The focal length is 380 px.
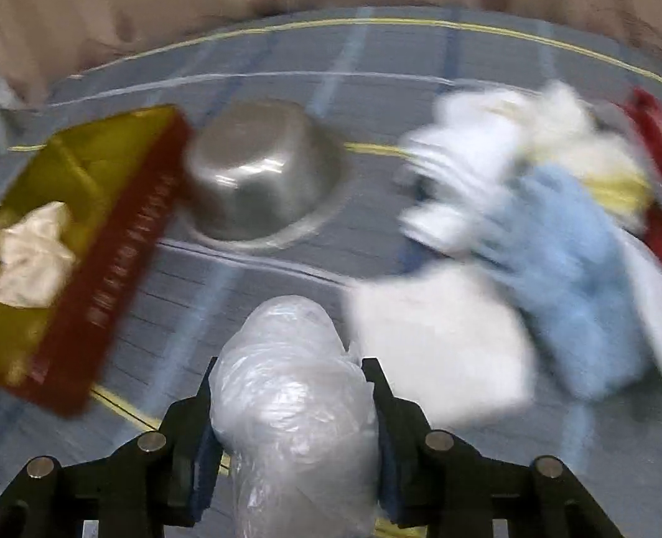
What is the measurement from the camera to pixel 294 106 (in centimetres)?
23.9

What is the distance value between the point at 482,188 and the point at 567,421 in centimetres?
12.2

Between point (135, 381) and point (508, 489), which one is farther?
point (135, 381)

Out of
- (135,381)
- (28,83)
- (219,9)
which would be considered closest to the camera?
(135,381)

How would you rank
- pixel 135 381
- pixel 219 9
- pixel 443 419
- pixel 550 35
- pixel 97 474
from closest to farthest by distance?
1. pixel 97 474
2. pixel 443 419
3. pixel 135 381
4. pixel 550 35
5. pixel 219 9

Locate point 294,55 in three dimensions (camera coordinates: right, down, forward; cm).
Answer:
(-3.5, -22.9, 36.6)

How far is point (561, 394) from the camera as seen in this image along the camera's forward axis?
0.489 feet

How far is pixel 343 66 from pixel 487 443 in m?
0.336

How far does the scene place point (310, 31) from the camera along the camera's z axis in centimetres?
38.7

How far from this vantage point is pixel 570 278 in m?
0.127

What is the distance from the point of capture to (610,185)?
0.486ft

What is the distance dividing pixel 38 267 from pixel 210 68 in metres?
0.296

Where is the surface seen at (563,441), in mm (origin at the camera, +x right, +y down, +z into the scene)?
(106, 76, 137)

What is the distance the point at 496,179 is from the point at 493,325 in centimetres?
8.2

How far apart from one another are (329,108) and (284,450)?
0.281 metres

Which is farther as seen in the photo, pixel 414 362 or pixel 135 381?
pixel 135 381

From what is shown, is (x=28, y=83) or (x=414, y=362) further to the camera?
(x=28, y=83)

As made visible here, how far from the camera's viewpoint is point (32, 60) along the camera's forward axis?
0.472 metres

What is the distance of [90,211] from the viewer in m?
0.284

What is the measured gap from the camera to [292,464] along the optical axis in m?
0.075

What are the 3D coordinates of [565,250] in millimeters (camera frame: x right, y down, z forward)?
(89, -7, 125)

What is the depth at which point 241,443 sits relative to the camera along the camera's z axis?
0.081m

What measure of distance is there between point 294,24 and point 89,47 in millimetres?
453
